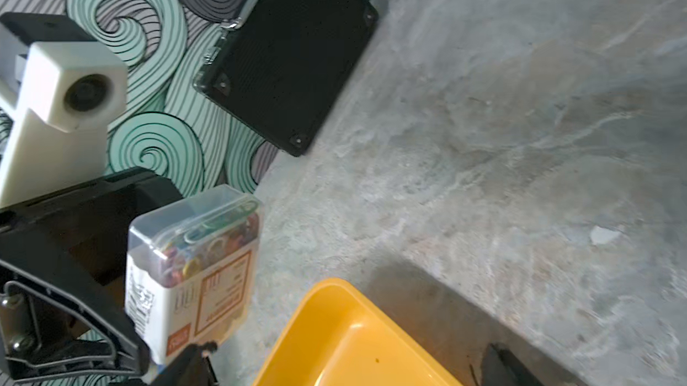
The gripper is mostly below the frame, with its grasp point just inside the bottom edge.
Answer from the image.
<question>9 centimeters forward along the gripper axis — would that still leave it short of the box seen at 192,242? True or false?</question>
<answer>False</answer>
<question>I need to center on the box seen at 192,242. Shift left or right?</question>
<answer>Confirmed: left.</answer>
